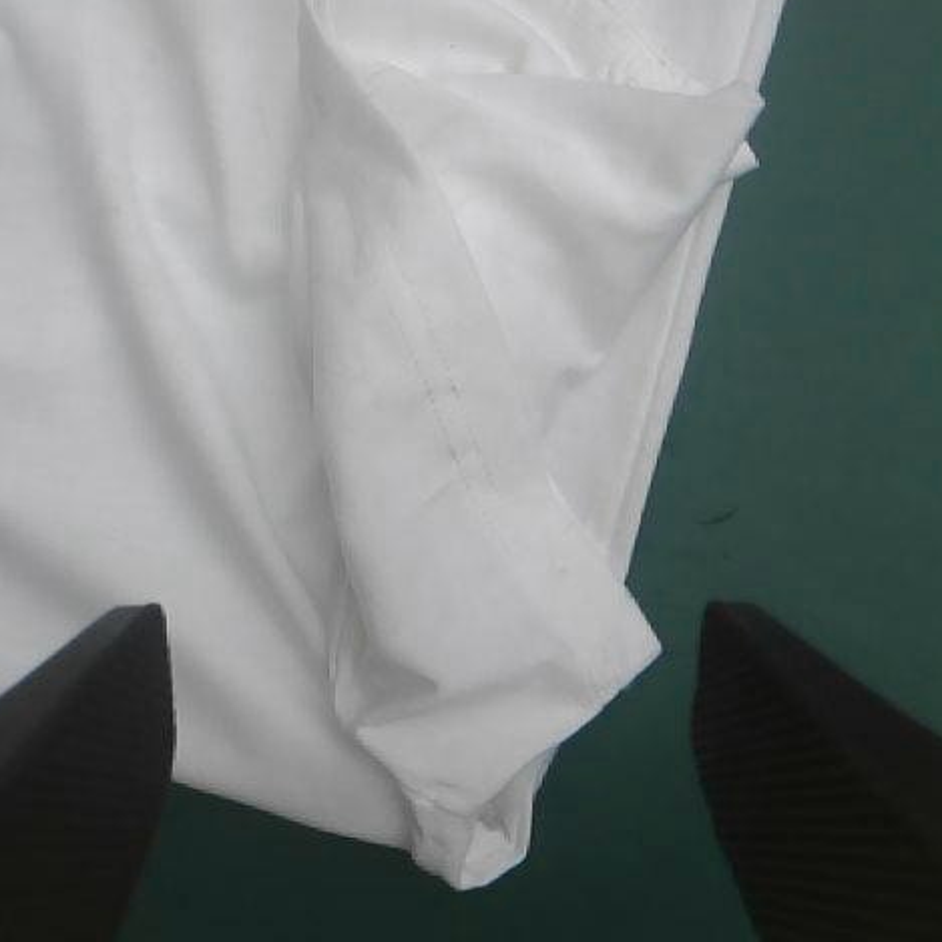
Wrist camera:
alignment offset from the tool axis to the cloth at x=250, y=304 ... left: 4.4 centimeters / up: 1.0 centimeters
remaining stroke from the gripper tips to the cloth ... 14.3 centimeters
